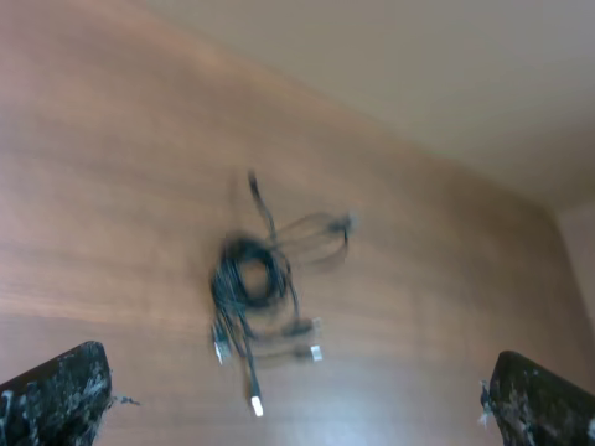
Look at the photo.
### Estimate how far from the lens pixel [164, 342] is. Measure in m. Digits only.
0.368

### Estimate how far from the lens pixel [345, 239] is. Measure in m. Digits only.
0.547

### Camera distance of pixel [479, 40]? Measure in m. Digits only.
0.541

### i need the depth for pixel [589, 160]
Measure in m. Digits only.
0.781

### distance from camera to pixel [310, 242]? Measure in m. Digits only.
0.511

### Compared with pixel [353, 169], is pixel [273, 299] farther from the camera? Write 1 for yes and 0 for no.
0

